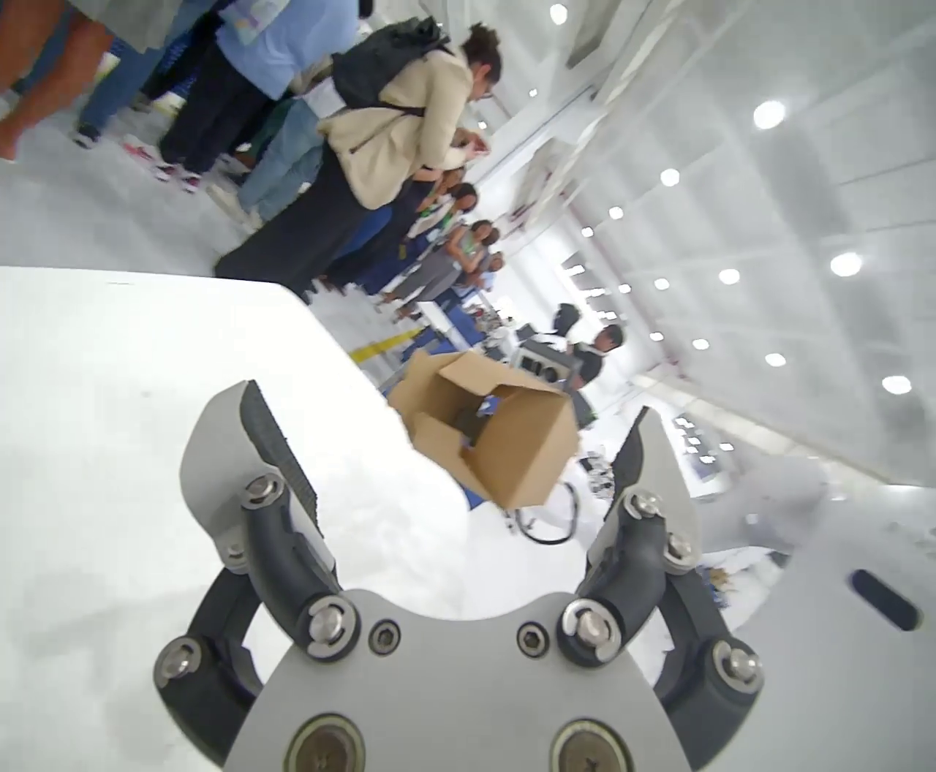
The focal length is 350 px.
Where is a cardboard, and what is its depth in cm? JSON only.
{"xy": [518, 457], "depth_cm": 21.9}
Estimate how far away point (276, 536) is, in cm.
6.9
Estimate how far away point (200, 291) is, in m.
0.453
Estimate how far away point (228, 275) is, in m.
1.691
